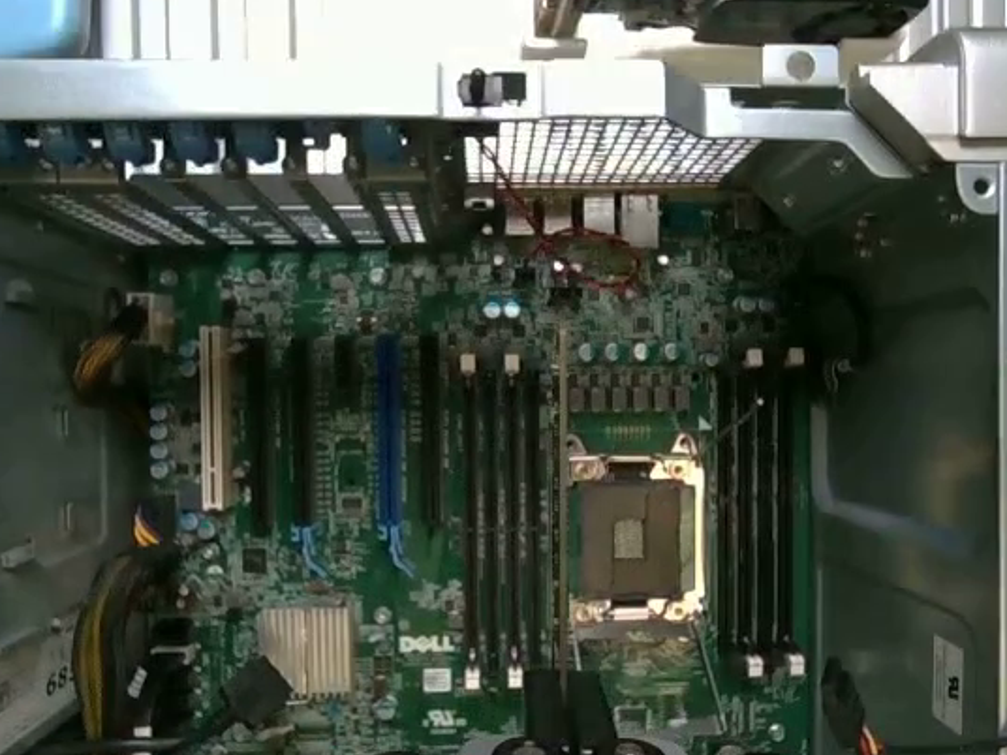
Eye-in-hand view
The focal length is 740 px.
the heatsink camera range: 358 mm.
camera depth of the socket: 368 mm.
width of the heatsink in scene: 44 mm.
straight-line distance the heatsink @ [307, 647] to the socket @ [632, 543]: 167 mm.
